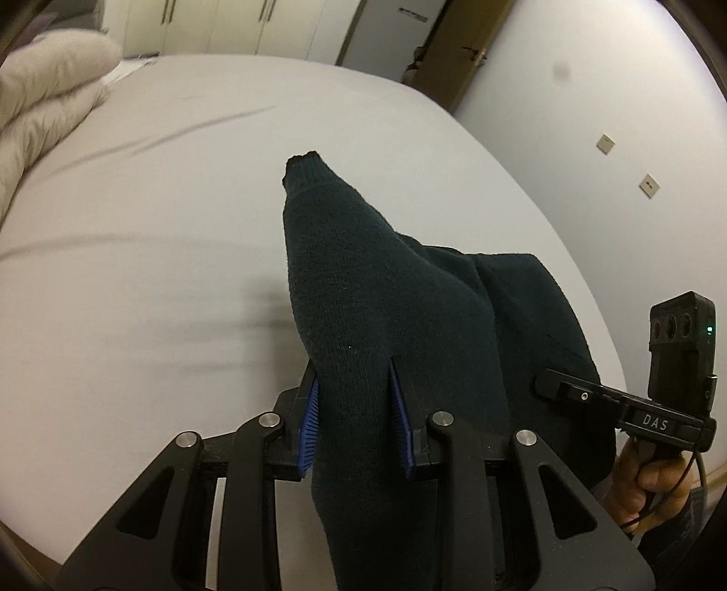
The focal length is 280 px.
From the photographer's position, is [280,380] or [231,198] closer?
[280,380]

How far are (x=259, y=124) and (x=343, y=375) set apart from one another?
0.545 metres

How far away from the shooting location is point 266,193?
0.354m

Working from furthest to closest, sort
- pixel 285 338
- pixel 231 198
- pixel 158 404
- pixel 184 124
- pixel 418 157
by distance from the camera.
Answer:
pixel 418 157
pixel 184 124
pixel 231 198
pixel 285 338
pixel 158 404

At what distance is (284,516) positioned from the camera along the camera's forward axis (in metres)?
0.161

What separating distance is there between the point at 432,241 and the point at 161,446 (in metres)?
0.416

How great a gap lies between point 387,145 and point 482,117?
1682 mm

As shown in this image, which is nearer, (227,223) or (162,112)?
(227,223)

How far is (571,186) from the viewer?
1.082 metres

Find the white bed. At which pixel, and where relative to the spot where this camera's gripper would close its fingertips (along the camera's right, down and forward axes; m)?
(159,227), offset (-0.240, -0.114, 0.139)

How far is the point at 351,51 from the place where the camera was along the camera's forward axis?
6.765 feet

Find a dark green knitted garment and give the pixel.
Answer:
[373,282]

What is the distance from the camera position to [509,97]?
135.9 centimetres

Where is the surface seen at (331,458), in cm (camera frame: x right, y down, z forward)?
(-1.2, 7.2, 10.7)

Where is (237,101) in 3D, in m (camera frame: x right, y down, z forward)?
(-0.289, -0.457, 0.510)

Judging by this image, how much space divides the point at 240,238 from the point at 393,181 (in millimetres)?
294

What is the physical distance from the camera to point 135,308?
21.2 centimetres

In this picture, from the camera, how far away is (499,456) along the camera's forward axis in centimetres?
6.4

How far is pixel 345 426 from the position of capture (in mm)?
111
